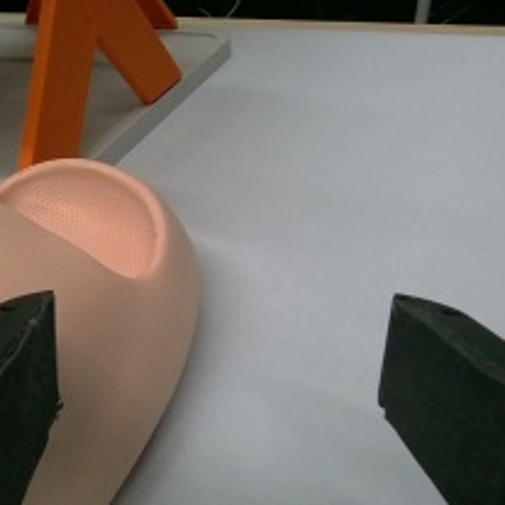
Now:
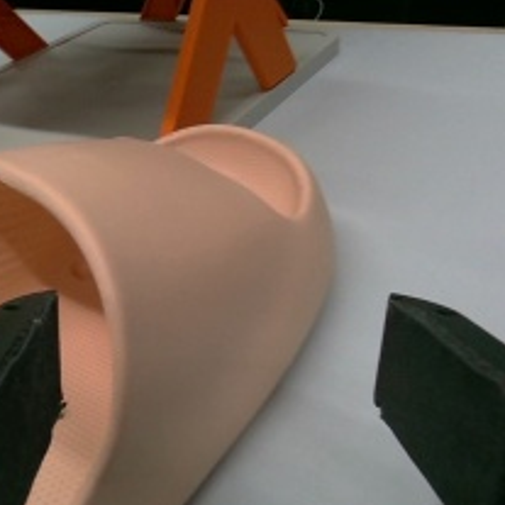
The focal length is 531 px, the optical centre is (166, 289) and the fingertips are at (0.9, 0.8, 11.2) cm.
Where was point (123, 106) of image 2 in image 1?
out of view
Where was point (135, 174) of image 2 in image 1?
out of view
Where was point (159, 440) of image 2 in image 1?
out of view
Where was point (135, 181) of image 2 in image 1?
out of view
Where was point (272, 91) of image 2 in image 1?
[154, 105]
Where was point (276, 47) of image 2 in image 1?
[153, 57]
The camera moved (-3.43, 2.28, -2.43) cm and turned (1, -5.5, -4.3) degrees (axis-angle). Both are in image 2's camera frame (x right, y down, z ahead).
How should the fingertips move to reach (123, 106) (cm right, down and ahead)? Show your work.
In image 1: out of view, so can't triangulate
Estimated depth ≈ 34.3 cm
Right of the camera = (x - centre x) · depth / focal length = (123 - 166) · 34.3 / 531 = -2.8 cm
Down from the camera = (y - centre y) · depth / focal length = (106 - 289) · 34.3 / 531 = -11.8 cm
From the fingertips = (right, down, depth) - fingertips = (-2.8, -11.8, 34.3) - (0.9, 0.8, 11.2) = (-3.7, -12.6, 23.1) cm
If I closed now, would that point be between the fingertips? no
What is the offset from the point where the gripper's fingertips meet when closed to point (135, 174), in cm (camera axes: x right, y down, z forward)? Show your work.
In image 1: out of view, so can't triangulate
Estimated depth ≈ 14.8 cm
Right of the camera = (x - centre x) · depth / focal length = (135 - 166) · 14.8 / 531 = -0.9 cm
Down from the camera = (y - centre y) · depth / focal length = (174 - 289) · 14.8 / 531 = -3.2 cm
From the fingertips = (right, down, depth) - fingertips = (-0.9, -3.2, 14.8) - (0.9, 0.8, 11.2) = (-1.8, -4.0, 3.6) cm
If I closed now, would that point be between the fingertips? no
